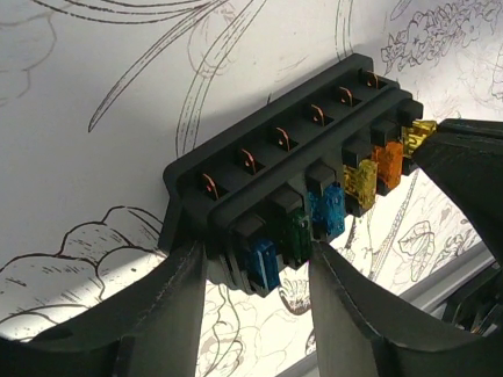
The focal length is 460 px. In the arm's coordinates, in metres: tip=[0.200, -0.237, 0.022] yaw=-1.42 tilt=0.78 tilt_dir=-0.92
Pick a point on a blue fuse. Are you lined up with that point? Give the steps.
Blue fuse: pixel (261, 256)
Going straight down, the gripper lands at: (241, 248)
Gap right in the picture ≈ -0.005 m (measured parallel to the ground, though from here the point appears right of the landing spot)
Gap up in the picture ≈ 0.009 m
Picture right, in the arm's axes = (cos(yaw), sin(yaw)) = (cos(-1.42), sin(-1.42)) = (0.150, -0.989)
Picture up, in the arm's axes = (-sin(yaw), cos(yaw)) = (0.989, 0.150)
Move = gap right · picture right + gap up · picture up = -0.005 · (0.150, -0.989) + 0.009 · (0.989, 0.150) = (0.008, 0.006) m
Goal = tip + move = (0.200, -0.237) + (0.008, 0.006) = (0.208, -0.231) m
Length of the move = √(0.008² + 0.006²) = 0.010 m
Lined up (within 0.02 m)? 0.010 < 0.02, so yes
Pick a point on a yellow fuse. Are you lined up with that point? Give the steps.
Yellow fuse: pixel (359, 181)
Going straight down, the gripper lands at: (241, 248)
Gap right in the picture ≈ 0.041 m
Gap up in the picture ≈ 0.016 m
Picture right, in the arm's axes = (cos(yaw), sin(yaw)) = (cos(-1.42), sin(-1.42)) = (0.150, -0.989)
Picture up, in the arm's axes = (-sin(yaw), cos(yaw)) = (0.989, 0.150)
Move = gap right · picture right + gap up · picture up = 0.041 · (0.150, -0.989) + 0.016 · (0.989, 0.150) = (0.022, -0.038) m
Goal = tip + move = (0.200, -0.237) + (0.022, -0.038) = (0.222, -0.275) m
Length of the move = √(0.022² + (-0.038)²) = 0.044 m
Lined up (within 0.02 m)? 0.044 ≥ 0.02, so no
